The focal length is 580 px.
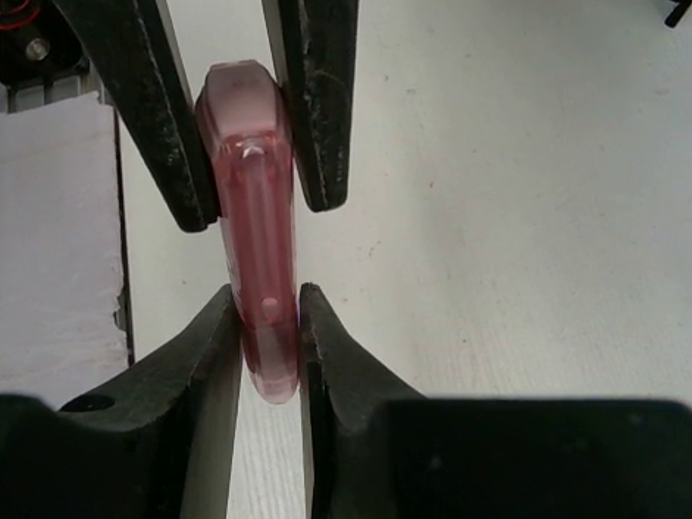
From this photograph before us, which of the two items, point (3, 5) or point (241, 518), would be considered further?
point (3, 5)

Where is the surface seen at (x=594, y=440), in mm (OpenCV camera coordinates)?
(14, 10, 35)

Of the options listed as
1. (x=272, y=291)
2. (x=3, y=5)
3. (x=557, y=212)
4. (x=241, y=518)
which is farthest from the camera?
(x=3, y=5)

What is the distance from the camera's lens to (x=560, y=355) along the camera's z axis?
0.330 meters

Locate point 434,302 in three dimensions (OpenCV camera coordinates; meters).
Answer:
(0.051, 0.025, 0.343)

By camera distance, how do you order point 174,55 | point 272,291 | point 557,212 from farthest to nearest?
point 557,212 → point 272,291 → point 174,55

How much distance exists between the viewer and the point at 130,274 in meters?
0.363

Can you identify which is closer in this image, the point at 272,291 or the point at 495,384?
the point at 272,291

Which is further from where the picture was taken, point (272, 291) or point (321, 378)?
point (272, 291)

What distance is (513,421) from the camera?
0.035m

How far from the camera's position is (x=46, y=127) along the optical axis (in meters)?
0.397

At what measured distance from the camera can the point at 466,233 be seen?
35.2cm

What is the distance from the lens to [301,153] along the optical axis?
86 mm

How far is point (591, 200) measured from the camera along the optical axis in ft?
1.150

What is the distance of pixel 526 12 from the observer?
0.387m

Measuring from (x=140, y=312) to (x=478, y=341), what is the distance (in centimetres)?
20.5

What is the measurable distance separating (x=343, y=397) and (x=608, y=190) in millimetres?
320

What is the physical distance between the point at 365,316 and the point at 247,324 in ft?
0.752

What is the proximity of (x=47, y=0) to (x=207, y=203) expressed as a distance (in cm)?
43.4

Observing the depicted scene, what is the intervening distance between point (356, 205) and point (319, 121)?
0.926 ft

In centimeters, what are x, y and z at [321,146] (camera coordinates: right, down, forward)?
(-0.4, -1.7, 8.4)

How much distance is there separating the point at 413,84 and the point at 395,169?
0.203 feet

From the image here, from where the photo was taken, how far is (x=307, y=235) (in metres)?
0.360
